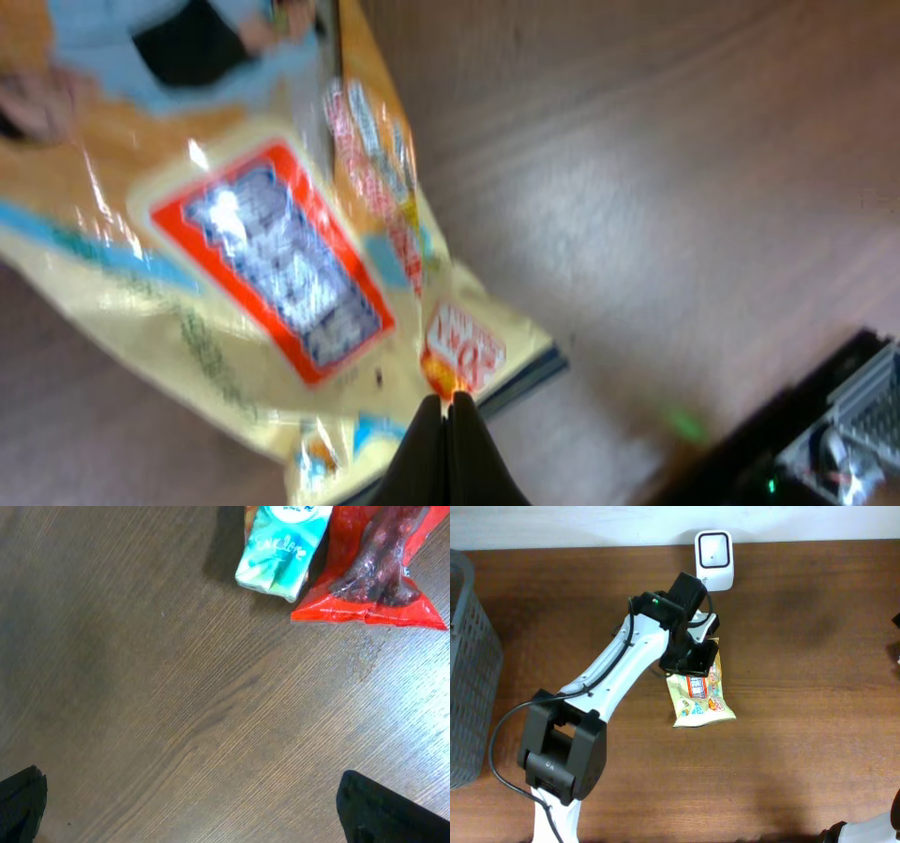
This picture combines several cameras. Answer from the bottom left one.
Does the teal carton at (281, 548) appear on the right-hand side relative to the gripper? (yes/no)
Yes.
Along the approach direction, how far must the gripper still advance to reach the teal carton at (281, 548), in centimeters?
About 18 centimeters.
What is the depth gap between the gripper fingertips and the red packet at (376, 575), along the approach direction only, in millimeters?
About 159 millimeters.
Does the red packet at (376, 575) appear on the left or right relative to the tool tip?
Right.
